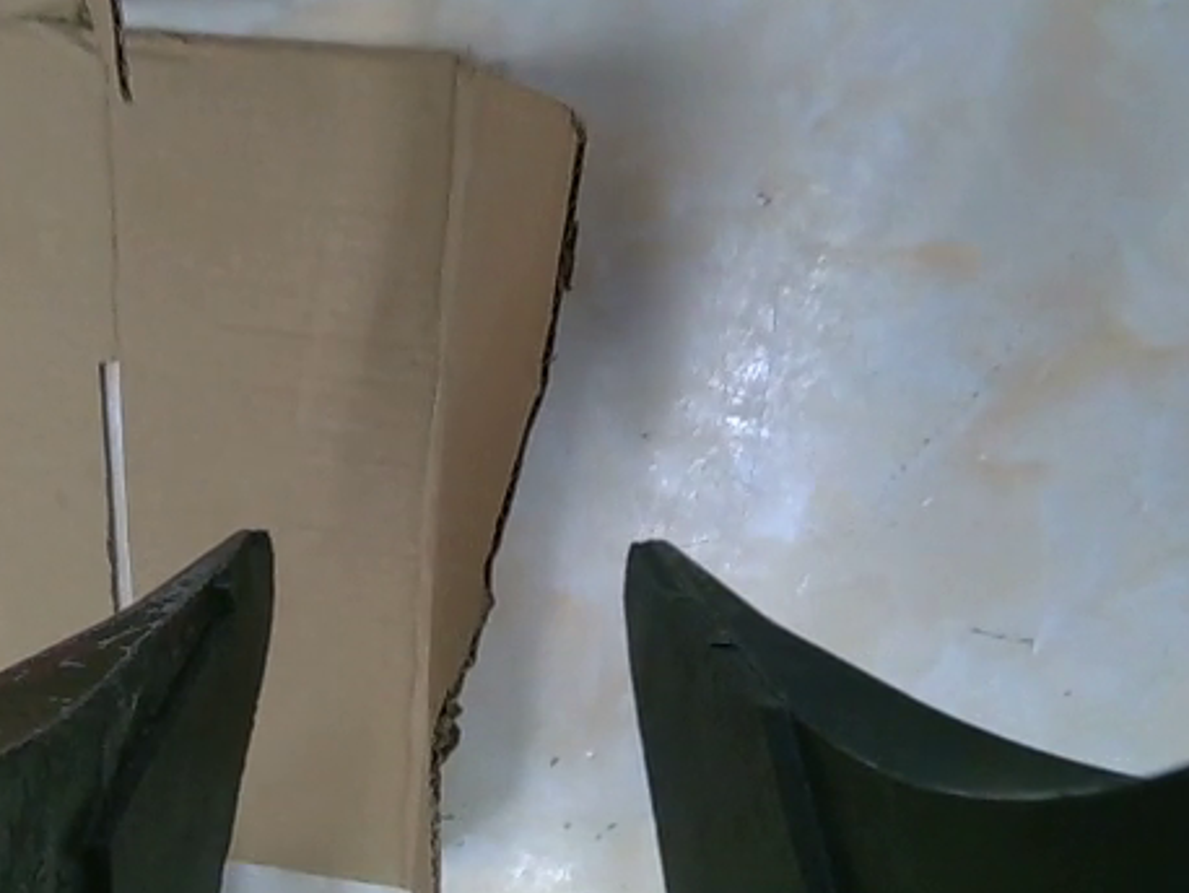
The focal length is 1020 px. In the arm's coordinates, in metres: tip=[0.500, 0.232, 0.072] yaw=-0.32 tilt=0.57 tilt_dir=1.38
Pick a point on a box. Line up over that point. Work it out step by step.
Box: at (27, 297)
Where the gripper would land: (460, 449)
Gap right in the image ≈ -0.082 m
Gap up in the image ≈ 0.027 m
Image right, in the arm's axes = (cos(yaw), sin(yaw)) = (cos(-0.32), sin(-0.32)) = (0.949, -0.315)
Image up, in the arm's axes = (-sin(yaw), cos(yaw)) = (0.315, 0.949)
Move = gap right × image right + gap up × image up = -0.082 × (0.949, -0.315) + 0.027 × (0.315, 0.949) = (-0.069, 0.051) m
Target = tip + move = (0.500, 0.232) + (-0.069, 0.051) = (0.431, 0.283) m
Distance to move = √((-0.069)² + 0.051²) = 0.086 m
Already lined up (within 0.02 m)? 0.086 ≥ 0.02, so no
